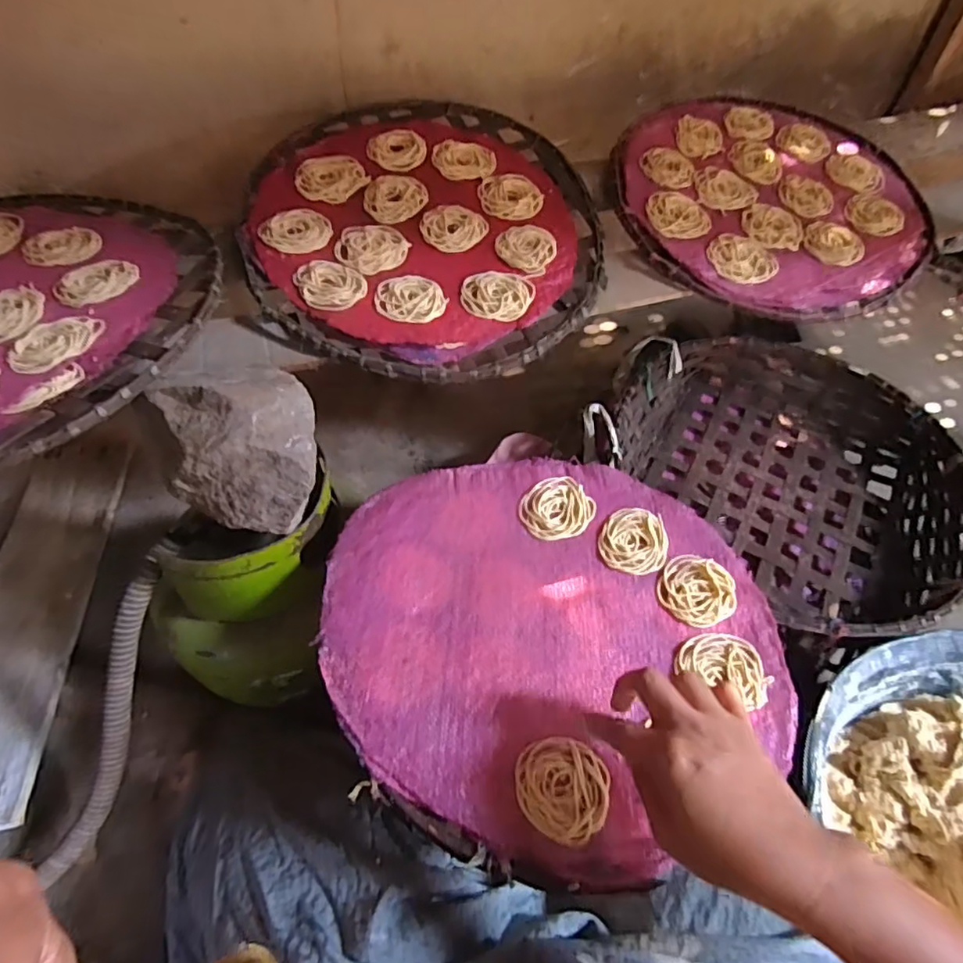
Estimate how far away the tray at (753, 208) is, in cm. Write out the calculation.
Edge pixels: (611, 153), (930, 258)
Actual size ≈ 41.3 cm
Size in pixels = √((930 − 611)² + (258 − 153)²) = 336 px
Focal length ≈ 590 px
Depth = focal length × actual size / size in pixels = 590 × 41.3 / 336 = 72.5 cm
